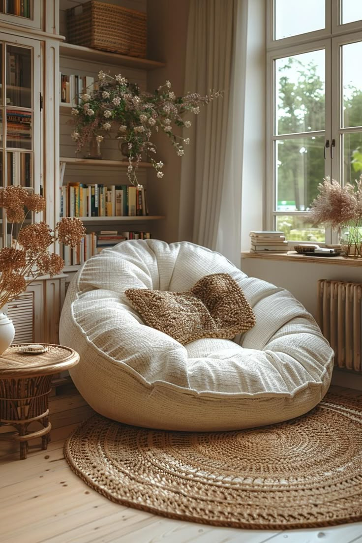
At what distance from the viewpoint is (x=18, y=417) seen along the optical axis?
2609 millimetres

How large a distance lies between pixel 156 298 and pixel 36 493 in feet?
4.12

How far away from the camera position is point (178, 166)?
437cm

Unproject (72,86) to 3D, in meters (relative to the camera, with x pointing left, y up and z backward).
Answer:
(0.68, 1.16, -3.84)

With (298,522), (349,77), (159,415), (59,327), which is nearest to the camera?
(298,522)

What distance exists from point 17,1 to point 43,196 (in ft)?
3.42

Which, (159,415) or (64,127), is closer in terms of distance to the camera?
(159,415)

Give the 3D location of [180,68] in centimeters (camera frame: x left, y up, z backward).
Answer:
(1, 145, -436)

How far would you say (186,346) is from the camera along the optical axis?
3127 millimetres

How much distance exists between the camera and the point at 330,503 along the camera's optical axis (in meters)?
2.12

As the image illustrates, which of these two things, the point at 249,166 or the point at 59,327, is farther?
the point at 249,166

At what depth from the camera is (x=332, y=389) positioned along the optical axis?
359 centimetres

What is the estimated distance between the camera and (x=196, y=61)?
4.21m

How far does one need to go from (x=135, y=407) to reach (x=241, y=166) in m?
1.96

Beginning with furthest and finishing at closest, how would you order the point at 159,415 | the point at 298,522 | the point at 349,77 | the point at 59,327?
the point at 349,77
the point at 59,327
the point at 159,415
the point at 298,522

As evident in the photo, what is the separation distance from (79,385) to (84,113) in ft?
5.78

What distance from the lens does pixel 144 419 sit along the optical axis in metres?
2.70

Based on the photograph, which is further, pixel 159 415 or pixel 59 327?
pixel 59 327

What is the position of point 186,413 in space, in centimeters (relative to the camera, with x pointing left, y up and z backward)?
(-2, -61, -264)

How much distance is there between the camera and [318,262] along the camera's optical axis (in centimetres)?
363

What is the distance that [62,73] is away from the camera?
402cm

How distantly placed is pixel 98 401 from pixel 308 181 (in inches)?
84.4

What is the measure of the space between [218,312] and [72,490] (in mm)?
1382
